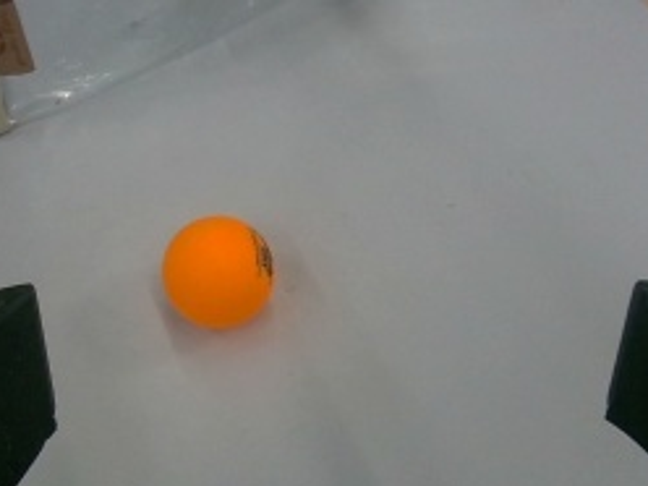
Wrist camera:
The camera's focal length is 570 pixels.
<question>In the real world, how wide is the orange ball?
(A) 5.7cm
(B) 3.8cm</question>
<answer>(B)</answer>
<question>How far away from the viewer does the orange ball sit?
(A) 19.1cm
(B) 38.6cm</question>
<answer>(A)</answer>
